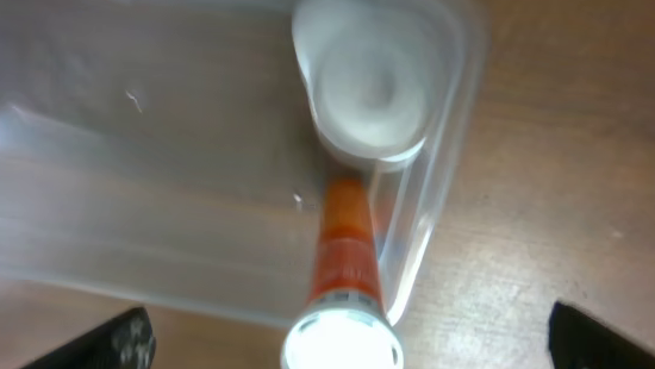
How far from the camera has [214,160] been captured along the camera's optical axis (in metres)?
0.243

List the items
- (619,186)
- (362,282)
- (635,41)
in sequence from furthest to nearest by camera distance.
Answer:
(619,186)
(635,41)
(362,282)

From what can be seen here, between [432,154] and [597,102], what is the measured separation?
99mm

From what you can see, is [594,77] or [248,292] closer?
[594,77]

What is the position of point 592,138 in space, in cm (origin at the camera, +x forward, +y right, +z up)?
(22.8, 16.0, 2.8)

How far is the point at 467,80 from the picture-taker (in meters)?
0.222

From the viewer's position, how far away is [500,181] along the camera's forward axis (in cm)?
23.8

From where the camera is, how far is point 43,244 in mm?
266

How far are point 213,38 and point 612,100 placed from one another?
0.770 feet

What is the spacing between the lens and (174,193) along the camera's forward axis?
0.251 m

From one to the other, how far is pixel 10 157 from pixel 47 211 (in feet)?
0.130

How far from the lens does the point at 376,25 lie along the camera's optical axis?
0.120 meters

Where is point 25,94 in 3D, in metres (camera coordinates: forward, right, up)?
(0.237, -0.183, 0.055)

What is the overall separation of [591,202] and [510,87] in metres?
0.093

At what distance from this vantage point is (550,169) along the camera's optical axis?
234mm

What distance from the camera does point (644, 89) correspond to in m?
0.218

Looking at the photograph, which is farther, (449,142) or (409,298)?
(409,298)

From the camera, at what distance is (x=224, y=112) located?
0.234 metres

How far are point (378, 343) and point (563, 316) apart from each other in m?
0.048

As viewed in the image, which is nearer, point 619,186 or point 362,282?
point 362,282

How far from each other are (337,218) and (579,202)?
166mm

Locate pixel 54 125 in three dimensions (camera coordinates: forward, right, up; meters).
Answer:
(0.242, -0.169, 0.037)

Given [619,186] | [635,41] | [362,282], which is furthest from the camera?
[619,186]
